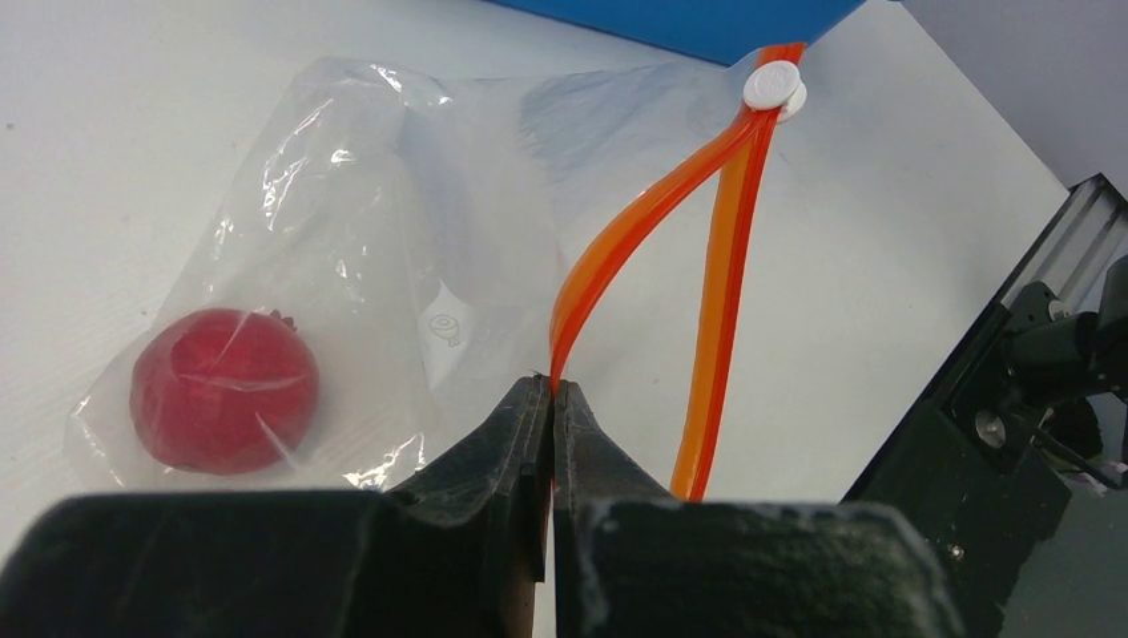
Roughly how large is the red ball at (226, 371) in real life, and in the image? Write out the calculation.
Physical size ≈ 8.4 cm
Edges: (214, 474), (234, 310)
Size in the image = sqrt((234 - 214)^2 + (474 - 310)^2) = 165 px
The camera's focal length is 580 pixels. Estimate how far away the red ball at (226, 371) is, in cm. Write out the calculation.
Distance = focal length * physical size / size in the image = 580 * 8.4 / 165 = 29.5 cm
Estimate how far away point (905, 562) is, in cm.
3.2
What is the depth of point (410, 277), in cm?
35.2
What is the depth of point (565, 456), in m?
0.09
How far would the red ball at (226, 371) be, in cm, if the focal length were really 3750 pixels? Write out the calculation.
Distance = focal length * physical size / size in the image = 3750 * 8.4 / 165 = 190.9 cm
